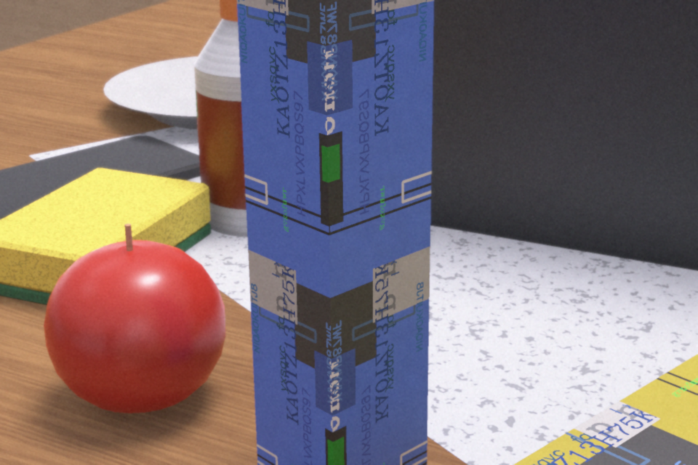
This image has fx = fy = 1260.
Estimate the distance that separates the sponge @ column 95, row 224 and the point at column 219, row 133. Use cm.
approximately 8.1 centimetres

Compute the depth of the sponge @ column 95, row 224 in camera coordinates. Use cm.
approximately 58.6 centimetres

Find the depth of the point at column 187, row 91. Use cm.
approximately 88.4 centimetres

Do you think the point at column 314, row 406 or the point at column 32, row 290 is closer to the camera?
the point at column 314, row 406

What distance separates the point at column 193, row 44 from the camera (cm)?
approximately 102.9 centimetres

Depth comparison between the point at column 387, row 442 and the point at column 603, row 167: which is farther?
the point at column 603, row 167

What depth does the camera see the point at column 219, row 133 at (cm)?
approximately 62.6 centimetres

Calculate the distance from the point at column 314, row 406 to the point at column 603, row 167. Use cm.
approximately 25.7 centimetres

